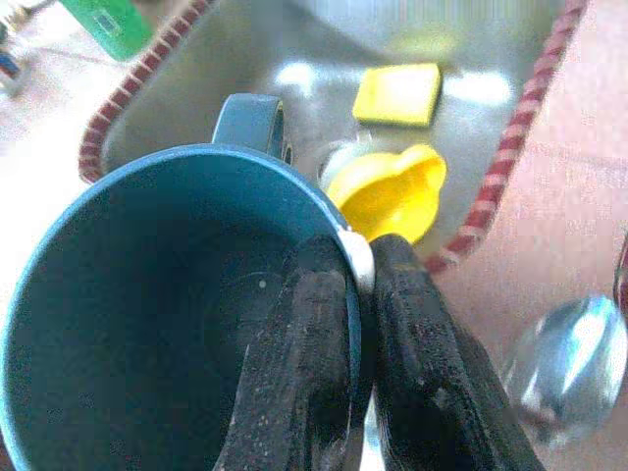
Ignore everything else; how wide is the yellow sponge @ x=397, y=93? Maybe 0.096 meters.
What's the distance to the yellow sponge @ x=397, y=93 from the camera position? The yellow sponge @ x=397, y=93 sits about 0.456 meters away.
